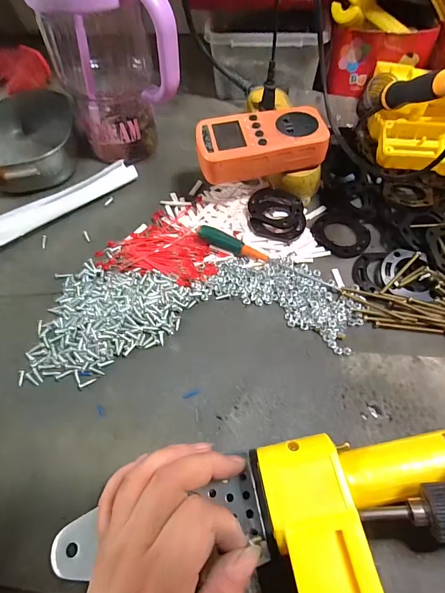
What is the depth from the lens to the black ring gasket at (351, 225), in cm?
35.9
